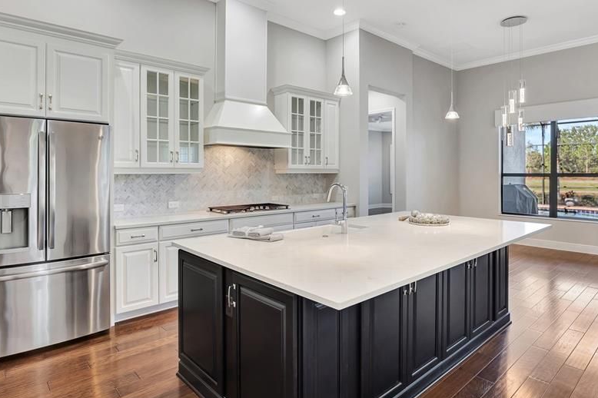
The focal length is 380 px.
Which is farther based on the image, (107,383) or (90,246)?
(90,246)

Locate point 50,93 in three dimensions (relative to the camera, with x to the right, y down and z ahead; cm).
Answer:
(-190, -82, 297)

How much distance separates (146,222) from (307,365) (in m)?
2.38

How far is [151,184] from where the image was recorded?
4.09 m

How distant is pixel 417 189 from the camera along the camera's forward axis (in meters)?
6.43

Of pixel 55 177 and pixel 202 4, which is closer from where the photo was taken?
pixel 55 177

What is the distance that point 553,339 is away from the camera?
2967mm

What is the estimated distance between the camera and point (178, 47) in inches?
164

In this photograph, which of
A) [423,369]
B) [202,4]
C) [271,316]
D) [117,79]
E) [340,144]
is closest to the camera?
[271,316]

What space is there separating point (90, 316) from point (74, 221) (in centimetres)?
79

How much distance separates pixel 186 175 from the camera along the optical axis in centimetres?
434

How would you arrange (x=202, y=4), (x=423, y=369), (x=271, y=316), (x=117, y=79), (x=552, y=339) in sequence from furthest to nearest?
(x=202, y=4) > (x=117, y=79) > (x=552, y=339) > (x=423, y=369) > (x=271, y=316)

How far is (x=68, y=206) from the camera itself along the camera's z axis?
3.07 m

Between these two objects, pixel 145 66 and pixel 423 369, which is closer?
pixel 423 369

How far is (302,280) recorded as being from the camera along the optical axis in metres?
1.69

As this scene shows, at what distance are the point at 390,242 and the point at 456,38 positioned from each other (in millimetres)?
4549

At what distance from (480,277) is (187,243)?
2.19 metres

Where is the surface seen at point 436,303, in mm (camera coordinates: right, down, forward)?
(890, 664, 2408)

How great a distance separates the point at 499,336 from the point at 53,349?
139 inches

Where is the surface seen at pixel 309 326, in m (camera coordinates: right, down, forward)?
(0.05, 0.56, 1.69)

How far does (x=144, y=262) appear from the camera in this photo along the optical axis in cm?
356

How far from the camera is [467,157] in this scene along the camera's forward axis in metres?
7.22

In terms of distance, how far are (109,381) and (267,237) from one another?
53.5 inches
